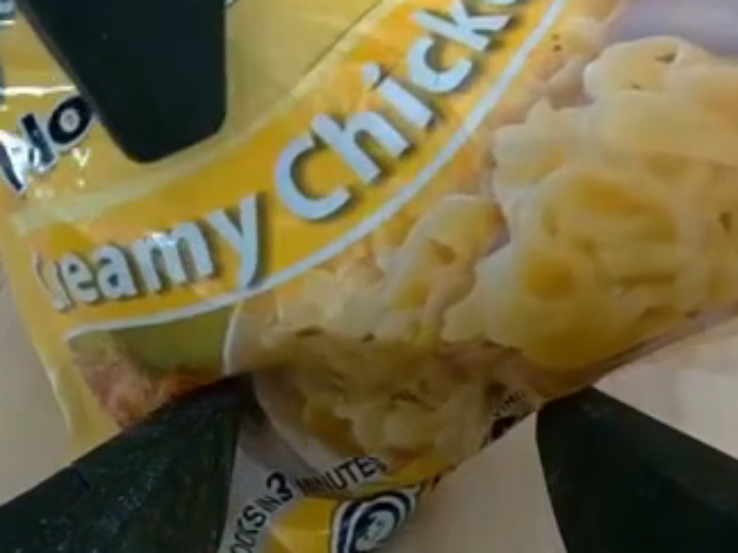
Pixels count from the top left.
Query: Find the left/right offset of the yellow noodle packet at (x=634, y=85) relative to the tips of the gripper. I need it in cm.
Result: 2.1cm to the right
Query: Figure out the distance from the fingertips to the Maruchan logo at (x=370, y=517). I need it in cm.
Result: Approximately 1.7cm
